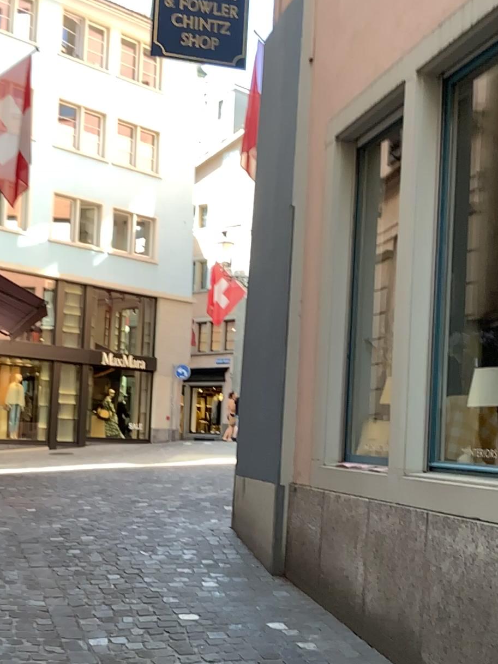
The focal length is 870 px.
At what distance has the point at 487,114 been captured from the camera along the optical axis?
4.61 meters

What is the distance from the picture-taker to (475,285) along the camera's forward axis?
4644 millimetres

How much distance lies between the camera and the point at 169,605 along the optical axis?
187 inches

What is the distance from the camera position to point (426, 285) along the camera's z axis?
4.42 meters

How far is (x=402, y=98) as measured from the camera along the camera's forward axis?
472cm

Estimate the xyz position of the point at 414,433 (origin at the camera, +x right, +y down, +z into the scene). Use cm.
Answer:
(82, 51, 436)

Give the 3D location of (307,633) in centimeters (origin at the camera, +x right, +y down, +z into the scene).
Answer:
(31, 156, 442)

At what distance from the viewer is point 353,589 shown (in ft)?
15.1

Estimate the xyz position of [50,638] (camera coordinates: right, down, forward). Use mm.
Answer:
(-944, 1455, 4032)

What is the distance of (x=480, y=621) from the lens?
347 cm

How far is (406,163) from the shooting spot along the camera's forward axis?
4557 mm

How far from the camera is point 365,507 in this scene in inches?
182
